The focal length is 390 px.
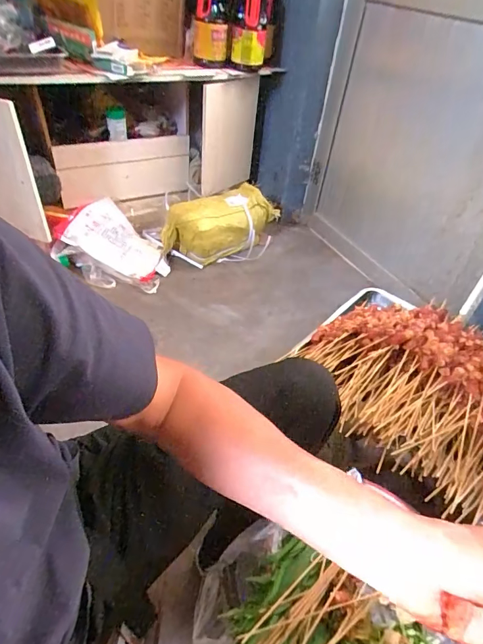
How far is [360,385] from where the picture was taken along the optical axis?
0.639 m

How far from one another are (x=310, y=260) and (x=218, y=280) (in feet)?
1.220

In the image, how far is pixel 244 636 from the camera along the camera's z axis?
43.4 centimetres

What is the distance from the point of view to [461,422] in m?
0.589

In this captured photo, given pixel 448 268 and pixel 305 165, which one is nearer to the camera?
pixel 448 268

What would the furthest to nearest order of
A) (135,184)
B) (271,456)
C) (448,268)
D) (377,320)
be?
1. (135,184)
2. (448,268)
3. (377,320)
4. (271,456)

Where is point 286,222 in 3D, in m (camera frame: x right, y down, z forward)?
(0.181, -0.398, 1.572)

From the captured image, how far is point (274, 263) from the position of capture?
4.640ft

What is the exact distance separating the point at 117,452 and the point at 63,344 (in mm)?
256

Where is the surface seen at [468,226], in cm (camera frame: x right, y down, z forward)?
(67.1, -28.0, 115.3)

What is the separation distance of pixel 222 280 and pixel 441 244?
28.46 inches

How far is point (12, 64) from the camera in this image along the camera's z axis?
891 millimetres

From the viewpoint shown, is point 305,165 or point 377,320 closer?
point 377,320

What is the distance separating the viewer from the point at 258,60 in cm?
112.1

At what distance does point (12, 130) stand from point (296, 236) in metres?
0.973

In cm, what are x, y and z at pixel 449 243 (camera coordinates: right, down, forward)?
(65.5, -24.5, 123.0)

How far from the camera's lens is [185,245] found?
133.9cm

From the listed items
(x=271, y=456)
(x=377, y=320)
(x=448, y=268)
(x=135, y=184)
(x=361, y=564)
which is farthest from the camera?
(x=135, y=184)

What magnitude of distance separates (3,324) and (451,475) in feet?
1.958

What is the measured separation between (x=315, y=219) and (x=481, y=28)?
702 millimetres

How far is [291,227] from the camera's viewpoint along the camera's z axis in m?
1.565

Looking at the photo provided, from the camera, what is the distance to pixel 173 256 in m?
1.374

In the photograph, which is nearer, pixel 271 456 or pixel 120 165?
pixel 271 456
